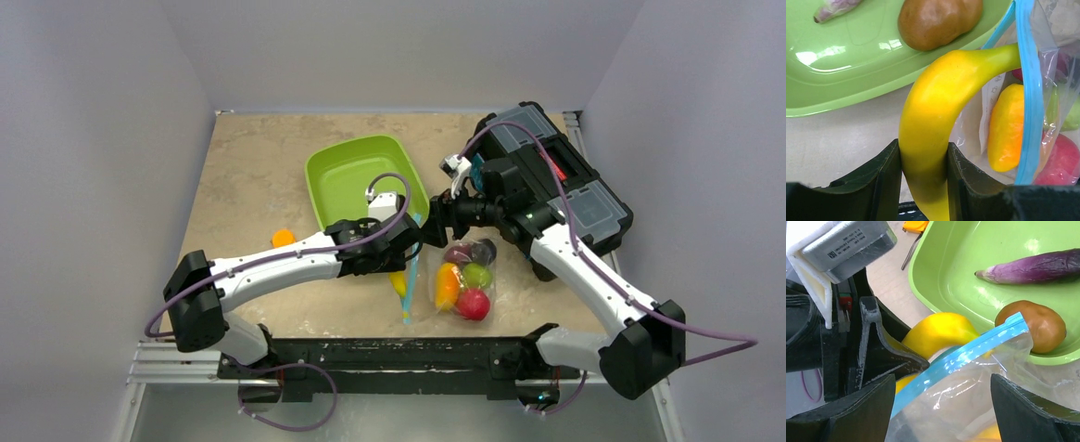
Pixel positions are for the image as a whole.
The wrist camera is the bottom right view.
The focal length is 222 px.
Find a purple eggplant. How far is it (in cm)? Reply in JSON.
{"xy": [1040, 266], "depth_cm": 29.1}
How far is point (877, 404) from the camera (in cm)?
10.7
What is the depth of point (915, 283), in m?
0.336
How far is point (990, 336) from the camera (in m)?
0.181
